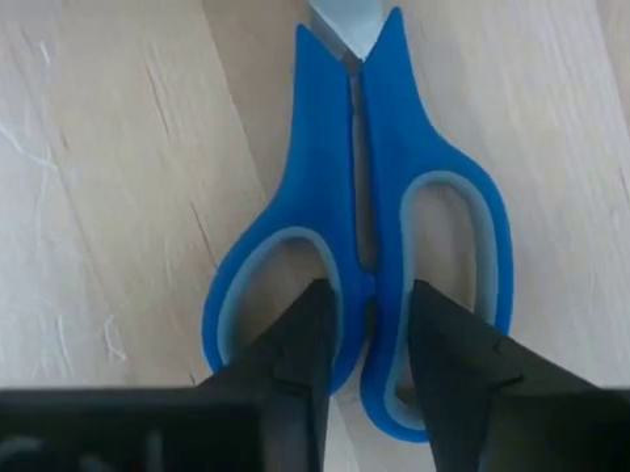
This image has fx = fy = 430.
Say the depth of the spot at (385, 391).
93 mm
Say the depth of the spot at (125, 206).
93 mm
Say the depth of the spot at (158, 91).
90 mm
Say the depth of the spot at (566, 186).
93 mm
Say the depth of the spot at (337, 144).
89 mm
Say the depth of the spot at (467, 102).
90 mm
